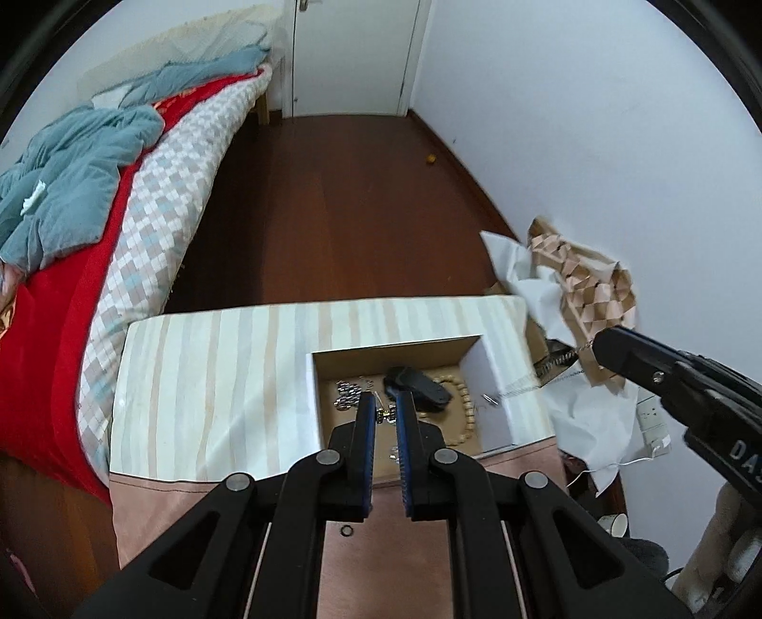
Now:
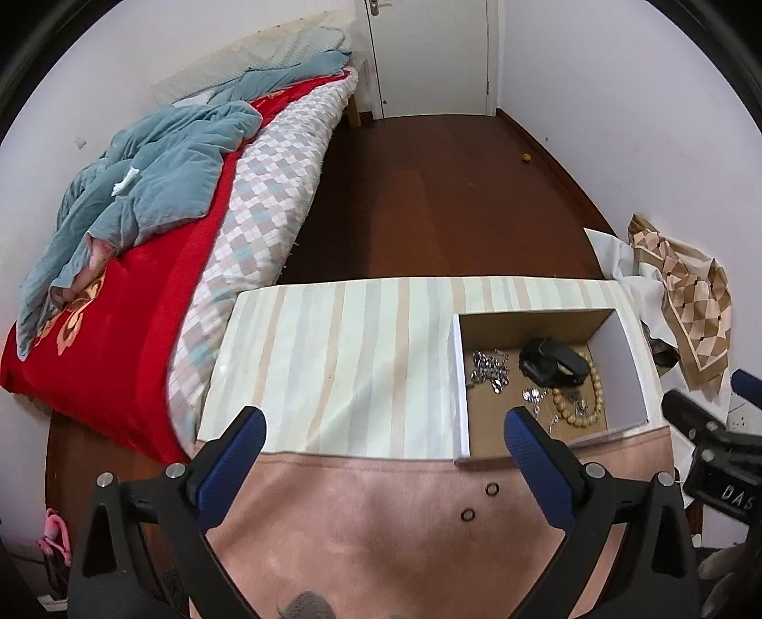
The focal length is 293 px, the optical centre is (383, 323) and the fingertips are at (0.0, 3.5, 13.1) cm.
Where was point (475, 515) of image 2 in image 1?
[354, 530]
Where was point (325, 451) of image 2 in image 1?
[212, 478]
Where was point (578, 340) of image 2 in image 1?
[447, 363]
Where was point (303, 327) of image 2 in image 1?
[185, 358]
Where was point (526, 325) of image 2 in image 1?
[384, 356]
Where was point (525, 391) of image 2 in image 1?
[388, 416]
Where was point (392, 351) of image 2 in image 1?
[261, 382]
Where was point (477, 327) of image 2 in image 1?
[332, 362]
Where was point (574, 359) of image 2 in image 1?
[431, 388]
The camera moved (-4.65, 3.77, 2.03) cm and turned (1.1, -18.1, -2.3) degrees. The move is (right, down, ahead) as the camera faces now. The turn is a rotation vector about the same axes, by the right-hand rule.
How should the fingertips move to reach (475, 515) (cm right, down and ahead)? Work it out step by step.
In image 1: (354, 530)
Lens distortion: too large to triangulate
Depth ~ 21.4 cm
Right of the camera ~ 8.4 cm
Down from the camera ~ 17.4 cm
From the fingertips = (right, down, depth) - fingertips = (8.4, 17.4, 21.4) - (0.0, 3.5, 13.1) = (8.4, 13.9, 8.3) cm
Between the fingers? no
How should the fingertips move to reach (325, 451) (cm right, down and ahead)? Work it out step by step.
In image 1: (212, 478)
Lens distortion: too large to triangulate
Depth ~ 25.4 cm
Right of the camera ~ -5.5 cm
Down from the camera ~ 12.1 cm
From the fingertips = (right, down, depth) - fingertips = (-5.5, 12.1, 25.4) - (0.0, 3.5, 13.1) = (-5.5, 8.6, 12.3) cm
Between the fingers? no
